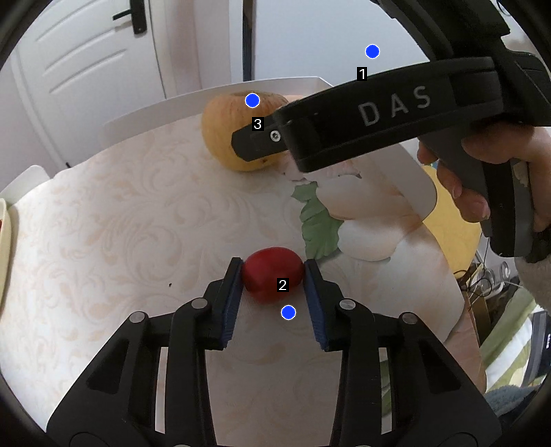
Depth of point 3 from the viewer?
Point 3 sits about 12.5 cm away.
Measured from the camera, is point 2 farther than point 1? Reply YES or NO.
NO
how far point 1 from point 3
The distance is about 32.3 cm.
